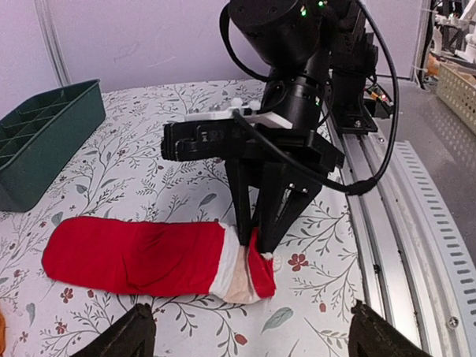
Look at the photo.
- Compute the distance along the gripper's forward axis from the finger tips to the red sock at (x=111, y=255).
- 11.8 cm or so.
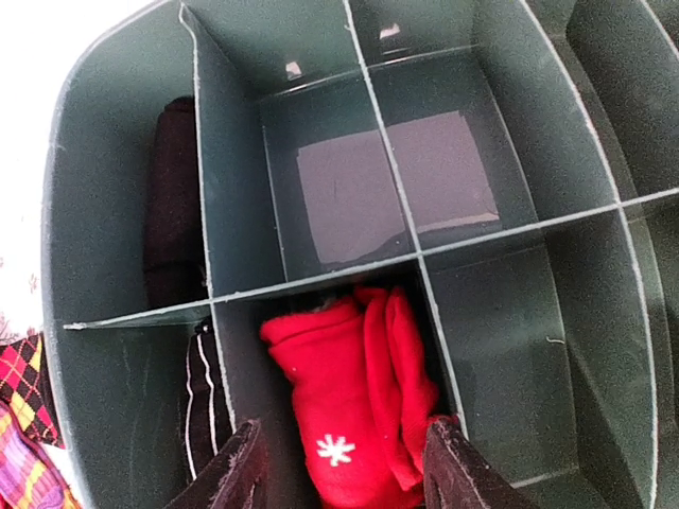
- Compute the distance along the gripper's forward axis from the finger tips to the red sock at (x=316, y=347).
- 3.1 cm or so.
